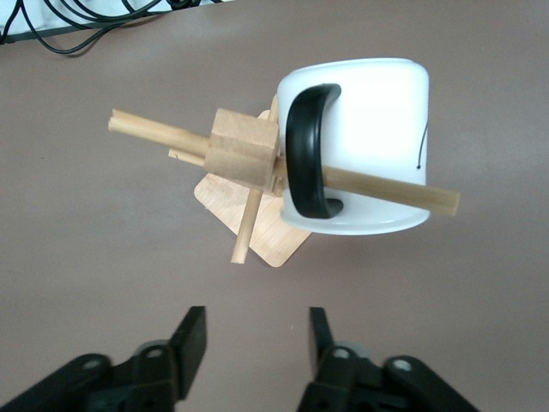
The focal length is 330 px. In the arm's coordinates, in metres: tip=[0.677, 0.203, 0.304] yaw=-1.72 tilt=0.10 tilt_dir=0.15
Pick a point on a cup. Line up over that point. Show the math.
Cup: pixel (369, 129)
Where the gripper would land: (276, 255)
Offset right in the picture ≈ 0.055 m
Offset up in the picture ≈ 0.098 m
Picture right, in the arm's axes = (cos(yaw), sin(yaw)) = (cos(-1.72), sin(-1.72)) = (-0.149, -0.989)
Picture up, in the arm's axes = (-sin(yaw), cos(yaw)) = (0.989, -0.149)
Move = offset right × picture right + offset up × picture up = 0.055 × (-0.149, -0.989) + 0.098 × (0.989, -0.149) = (0.089, -0.069) m
Goal = tip + move = (0.677, 0.203) + (0.089, -0.069) = (0.766, 0.134) m
Distance to move = √(0.089² + (-0.069)²) = 0.113 m
Already lined up (within 0.02 m)? 0.113 ≥ 0.02, so no
